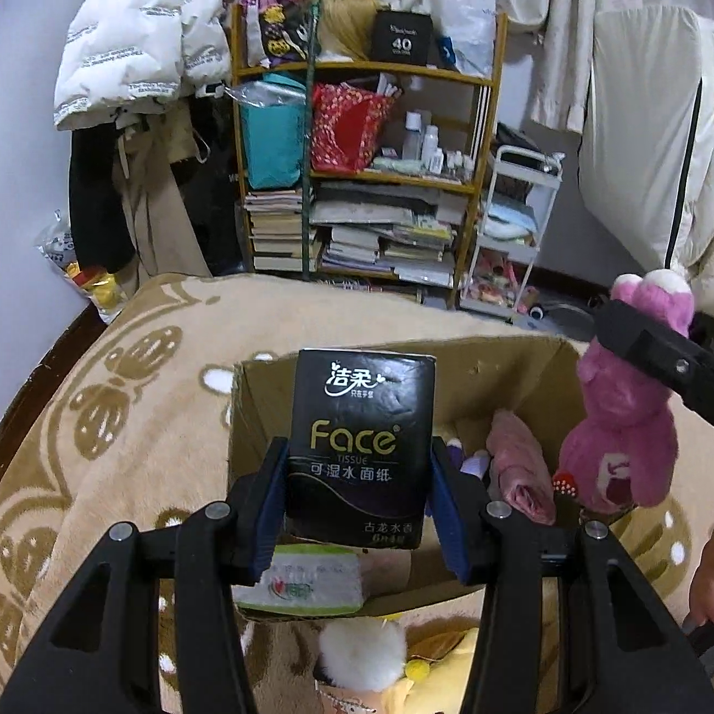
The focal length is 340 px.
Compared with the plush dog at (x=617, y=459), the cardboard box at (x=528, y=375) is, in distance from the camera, farther.
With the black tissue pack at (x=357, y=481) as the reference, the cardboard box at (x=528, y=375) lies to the right in the picture.
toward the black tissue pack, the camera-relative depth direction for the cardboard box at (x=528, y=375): closer
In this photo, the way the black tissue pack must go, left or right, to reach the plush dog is right.
